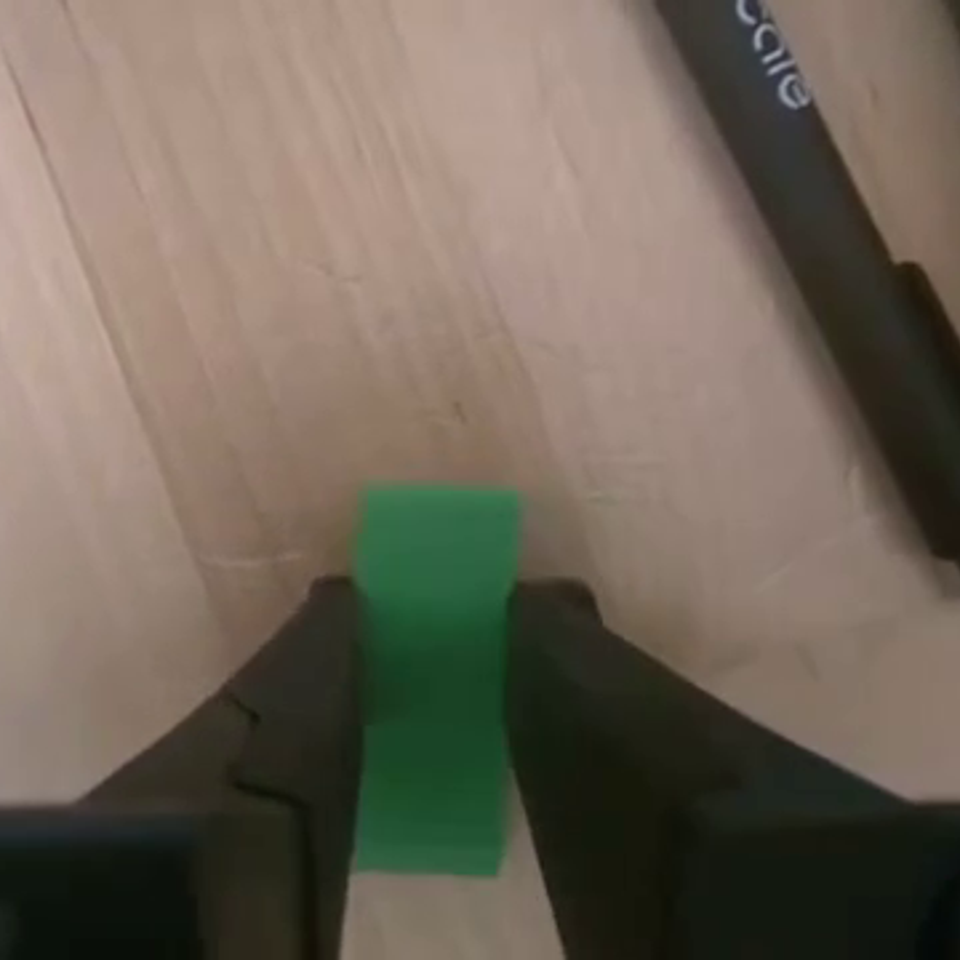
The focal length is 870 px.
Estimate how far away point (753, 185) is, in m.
0.086
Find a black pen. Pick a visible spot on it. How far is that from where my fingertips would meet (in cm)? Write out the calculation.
Where the fingertips would meet: at (452, 625), depth ~ 10.9 cm
Black pen: at (892, 342), depth ~ 8.3 cm
Forward = object depth - fingertip depth = 8.3 - 10.9 = -2.6 cm
Right of the fingertips ~ 4.0 cm
Down from the fingertips ~ -3.1 cm
Total distance = sqrt(forward**2 + right**2 + down**2) = sqrt((-2.6)**2 + 4.0**2 + (-3.1)**2) = 5.7 cm
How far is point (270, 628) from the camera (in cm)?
9.2
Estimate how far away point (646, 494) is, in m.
0.091
